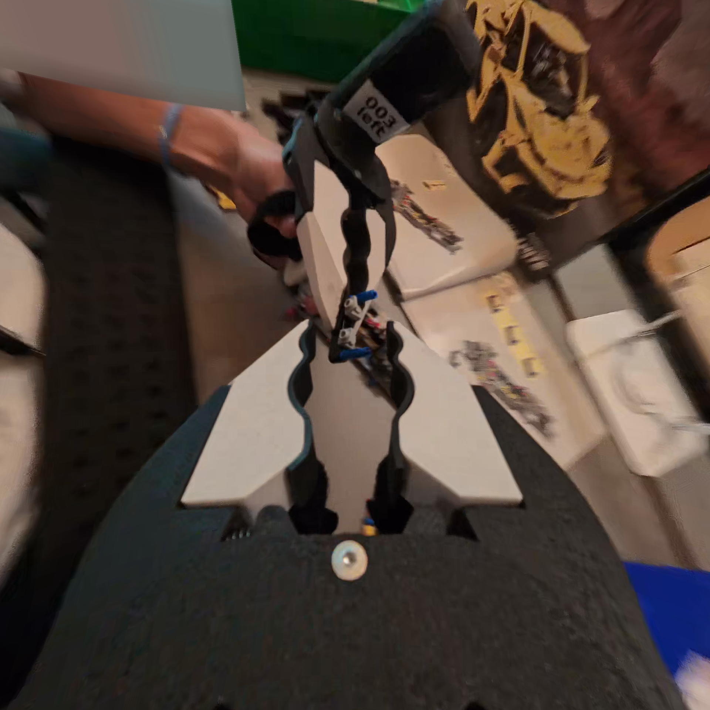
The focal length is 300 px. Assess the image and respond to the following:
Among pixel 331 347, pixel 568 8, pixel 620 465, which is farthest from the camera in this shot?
pixel 620 465

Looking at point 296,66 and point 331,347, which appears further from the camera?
point 296,66

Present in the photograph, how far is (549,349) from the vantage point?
16.15 inches

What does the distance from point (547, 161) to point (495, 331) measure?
220 mm

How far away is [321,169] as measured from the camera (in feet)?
0.573

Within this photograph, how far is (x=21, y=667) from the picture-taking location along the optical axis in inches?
7.33

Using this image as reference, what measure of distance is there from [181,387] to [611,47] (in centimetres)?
52.1

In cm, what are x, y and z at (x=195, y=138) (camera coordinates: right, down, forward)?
(-13.4, -18.2, 25.1)

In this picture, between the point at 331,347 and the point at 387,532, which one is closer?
the point at 331,347

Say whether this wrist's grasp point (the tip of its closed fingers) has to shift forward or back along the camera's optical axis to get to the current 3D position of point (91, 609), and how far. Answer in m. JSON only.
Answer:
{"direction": "back", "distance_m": 0.105}

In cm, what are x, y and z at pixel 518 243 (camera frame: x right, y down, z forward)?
(24.0, -16.4, 43.8)

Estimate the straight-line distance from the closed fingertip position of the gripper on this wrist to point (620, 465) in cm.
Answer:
44.4

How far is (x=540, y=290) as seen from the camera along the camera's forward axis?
0.449 metres

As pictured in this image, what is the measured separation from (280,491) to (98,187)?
1.183 ft

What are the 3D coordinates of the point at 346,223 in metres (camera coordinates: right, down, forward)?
(-0.006, -0.089, 0.200)

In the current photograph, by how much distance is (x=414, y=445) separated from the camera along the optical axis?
74 millimetres

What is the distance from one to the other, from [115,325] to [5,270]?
0.109 m

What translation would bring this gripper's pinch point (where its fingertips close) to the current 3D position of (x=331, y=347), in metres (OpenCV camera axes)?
(-0.012, 0.011, 0.005)

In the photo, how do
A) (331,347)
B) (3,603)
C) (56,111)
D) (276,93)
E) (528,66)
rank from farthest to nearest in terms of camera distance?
(276,93)
(528,66)
(56,111)
(3,603)
(331,347)

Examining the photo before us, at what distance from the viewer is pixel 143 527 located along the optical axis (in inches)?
2.28

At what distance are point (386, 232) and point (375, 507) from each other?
0.237 meters

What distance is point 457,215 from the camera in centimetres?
42.8

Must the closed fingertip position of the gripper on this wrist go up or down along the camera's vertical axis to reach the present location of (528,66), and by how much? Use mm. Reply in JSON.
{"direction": "up", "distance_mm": 329}

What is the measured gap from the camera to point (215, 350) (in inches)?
11.07

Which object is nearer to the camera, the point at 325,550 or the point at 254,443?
the point at 325,550

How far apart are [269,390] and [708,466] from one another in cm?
65.9

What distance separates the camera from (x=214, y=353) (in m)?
0.280
